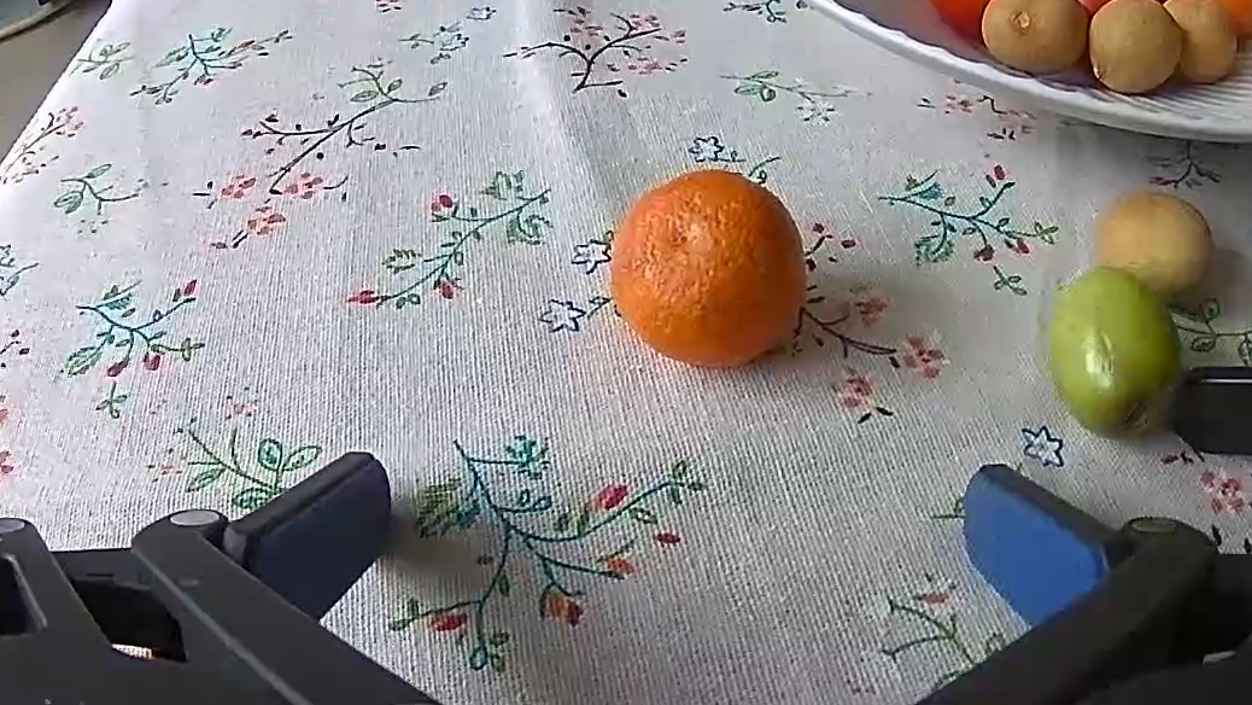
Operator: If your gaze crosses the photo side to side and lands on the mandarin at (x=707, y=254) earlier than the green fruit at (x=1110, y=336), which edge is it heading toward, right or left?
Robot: right
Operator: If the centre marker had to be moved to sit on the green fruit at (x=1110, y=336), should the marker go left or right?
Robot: right
